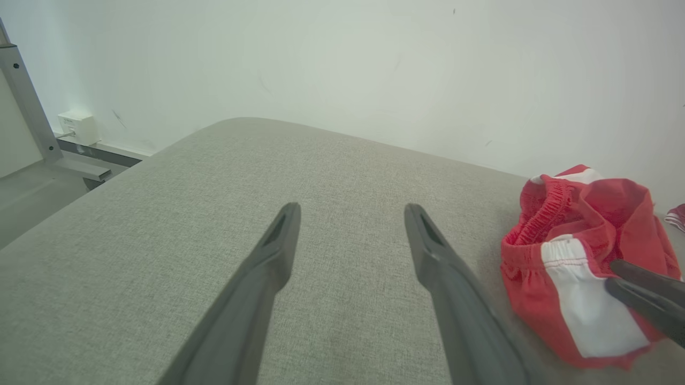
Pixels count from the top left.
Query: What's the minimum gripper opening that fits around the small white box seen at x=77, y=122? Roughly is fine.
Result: 10 cm
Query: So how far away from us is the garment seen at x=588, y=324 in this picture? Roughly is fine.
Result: 16 cm
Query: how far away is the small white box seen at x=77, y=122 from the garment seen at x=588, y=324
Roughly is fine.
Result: 114 cm
